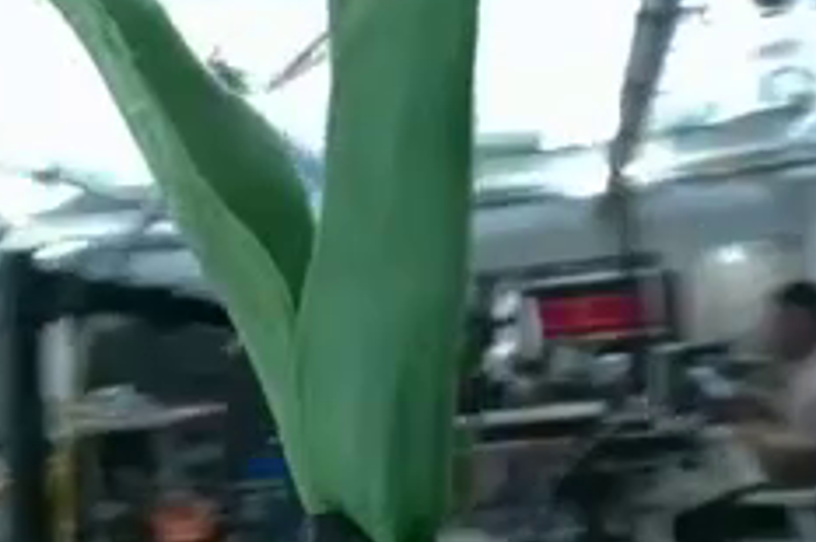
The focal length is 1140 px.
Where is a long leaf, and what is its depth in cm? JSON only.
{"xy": [379, 302], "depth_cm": 9.9}
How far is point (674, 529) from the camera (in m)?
3.968
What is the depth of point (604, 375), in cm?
412.9
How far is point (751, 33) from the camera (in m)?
4.624
